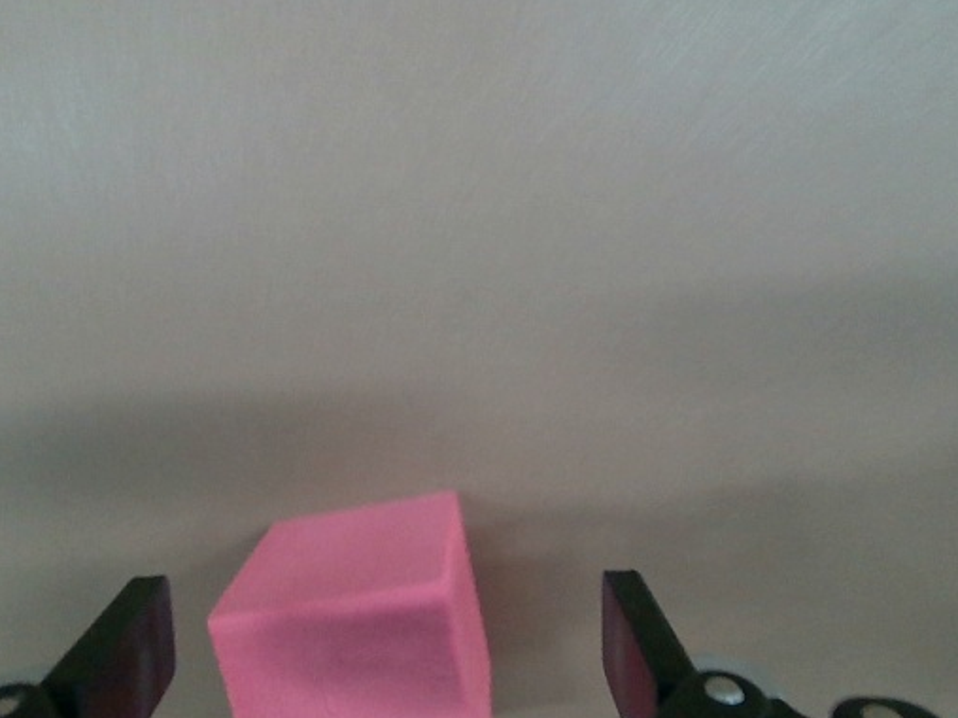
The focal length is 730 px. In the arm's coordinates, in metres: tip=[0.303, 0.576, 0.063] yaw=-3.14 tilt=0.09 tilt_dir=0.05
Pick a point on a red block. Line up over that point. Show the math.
Red block: pixel (359, 645)
Spot straight below the gripper: (397, 561)
Offset right in the picture ≈ -0.007 m
Offset up in the picture ≈ -0.015 m
Picture right, in the arm's axes = (cos(yaw), sin(yaw)) = (cos(-3.14), sin(-3.14)) = (-1.000, -0.002)
Picture up, in the arm's axes = (-sin(yaw), cos(yaw)) = (0.002, -1.000)
Move = offset right × picture right + offset up × picture up = -0.007 × (-1.000, -0.002) + (-0.015) × (0.002, -1.000) = (0.007, 0.015) m
New position = tip + move = (0.303, 0.576) + (0.007, 0.015) = (0.310, 0.591) m
Length of the move = √(0.007² + 0.015²) = 0.017 m
Lined up before moving (within 0.02 m)? 0.017 < 0.02, so yes
